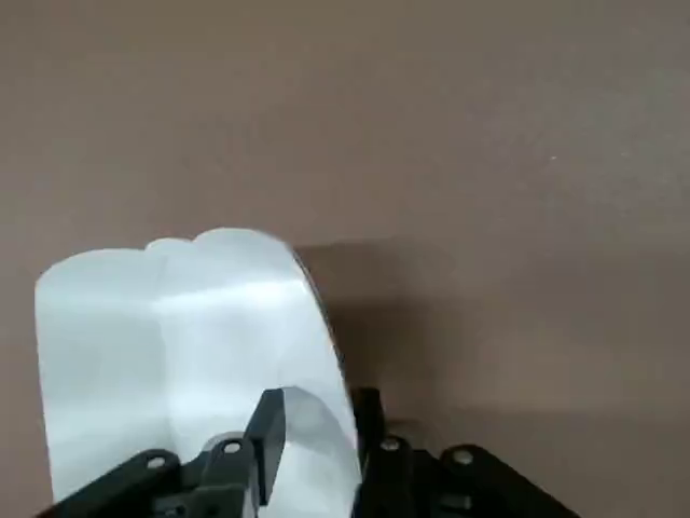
Operator: Can you tell me whether the point at <661, 461> or the point at <77, 43> is closer to the camera?
Robot: The point at <661, 461>
Operator: Estimate the distance between the camera and the point at <428, 120>. Roughly is fine. Don't use digits.
Robot: One hundred fifty millimetres
Operator: Distance of the point at <119, 316> from the lens? Roughly is fine. Don't use digits.
Robot: One hundred forty-seven millimetres
Operator: I want to know how far the point at <273, 234> is from the camera. Roughly is fine. Don't use digits.
Robot: One hundred sixty-three millimetres
Operator: What's the depth of the point at <442, 408> in this frame? Roughly is fine. Don't use digits.
Robot: One hundred fifty millimetres
Operator: Please estimate how far the point at <273, 234> lies from the point at <442, 408>. Roughly is fine. Don't use digits.
Robot: Ninety millimetres
